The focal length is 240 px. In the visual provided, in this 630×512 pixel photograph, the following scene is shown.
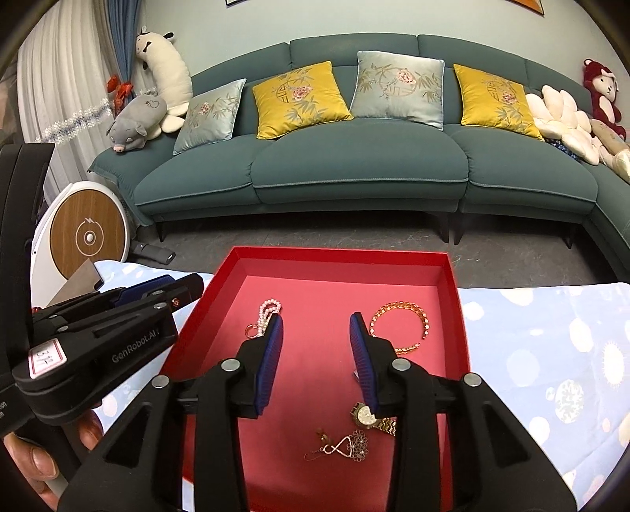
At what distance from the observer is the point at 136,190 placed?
36.18 inches

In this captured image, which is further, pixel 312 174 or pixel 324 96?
pixel 324 96

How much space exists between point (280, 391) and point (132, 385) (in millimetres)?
185

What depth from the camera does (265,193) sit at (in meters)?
0.786

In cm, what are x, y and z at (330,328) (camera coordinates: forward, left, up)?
(23.1, -1.5, -7.2)

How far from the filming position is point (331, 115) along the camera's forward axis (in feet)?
2.961

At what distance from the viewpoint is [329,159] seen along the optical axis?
691 mm

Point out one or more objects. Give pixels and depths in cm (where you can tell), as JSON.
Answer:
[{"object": "red tray", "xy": [449, 277], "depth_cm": 20.3}, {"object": "wristwatch", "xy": [368, 418]}, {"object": "dangling earring", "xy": [343, 449], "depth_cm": 14.1}, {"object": "spotted blue cloth", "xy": [551, 355]}, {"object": "green sofa", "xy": [354, 166], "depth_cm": 66.8}, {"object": "gold bangle", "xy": [402, 327]}]

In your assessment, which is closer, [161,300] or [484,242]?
[161,300]

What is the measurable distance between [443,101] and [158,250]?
1.548 m

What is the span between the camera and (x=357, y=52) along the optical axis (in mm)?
906

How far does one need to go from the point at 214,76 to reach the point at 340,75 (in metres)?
0.805

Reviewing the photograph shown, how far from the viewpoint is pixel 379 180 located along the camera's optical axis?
2.173 feet

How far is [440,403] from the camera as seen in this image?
63mm

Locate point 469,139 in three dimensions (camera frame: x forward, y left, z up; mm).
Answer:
(653, -544, 409)

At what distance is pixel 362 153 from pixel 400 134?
7.20 inches

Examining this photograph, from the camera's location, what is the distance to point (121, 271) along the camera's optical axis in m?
0.367

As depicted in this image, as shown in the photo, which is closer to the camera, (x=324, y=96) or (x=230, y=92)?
(x=324, y=96)
